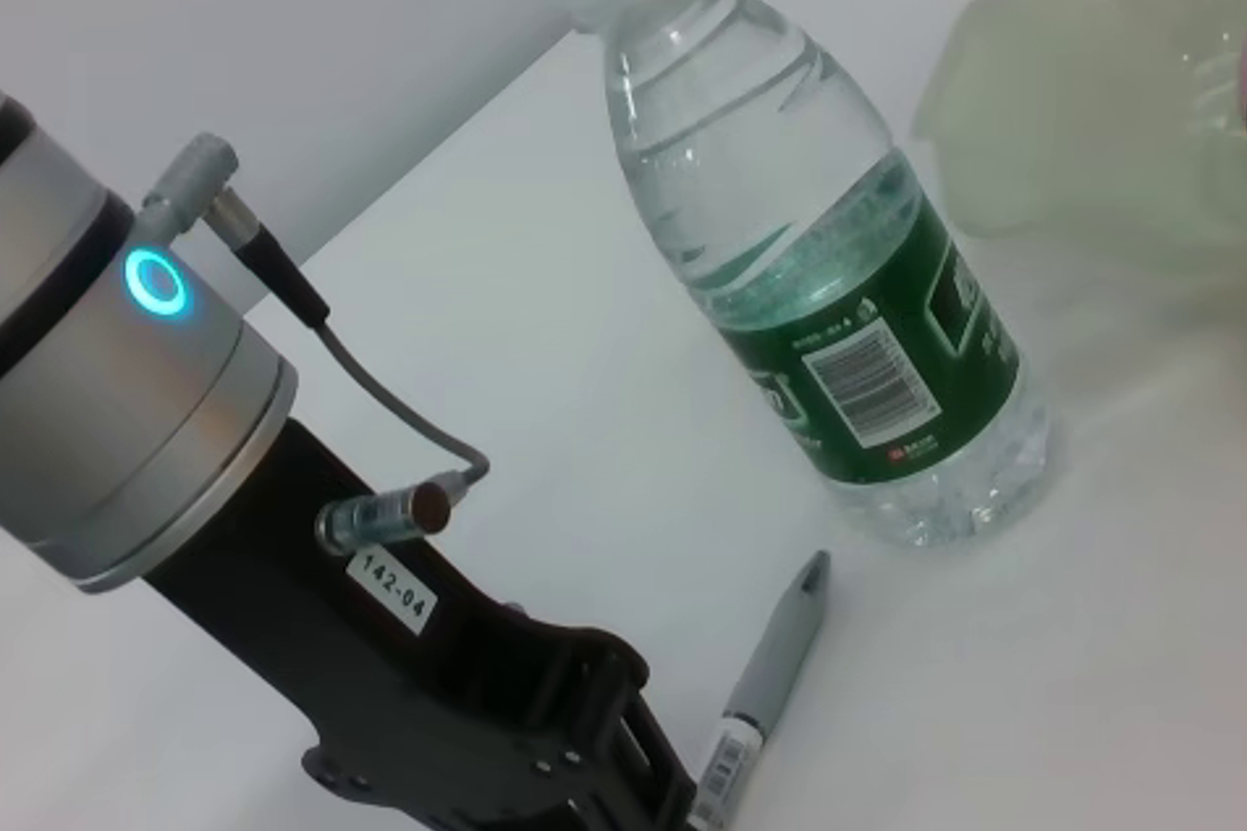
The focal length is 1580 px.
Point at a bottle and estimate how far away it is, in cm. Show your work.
Pixel: (808, 242)
Endpoints: (684, 285), (895, 144)
Size in the image = sqrt((895 - 684)^2 + (285 - 144)^2) = 254 px
Physical size: about 5.7 cm
Distance from the camera = focal length * physical size / size in the image = 1580 * 5.7 / 254 = 35.5 cm
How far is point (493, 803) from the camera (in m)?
0.327
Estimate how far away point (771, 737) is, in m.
0.385
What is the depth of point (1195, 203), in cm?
44.3
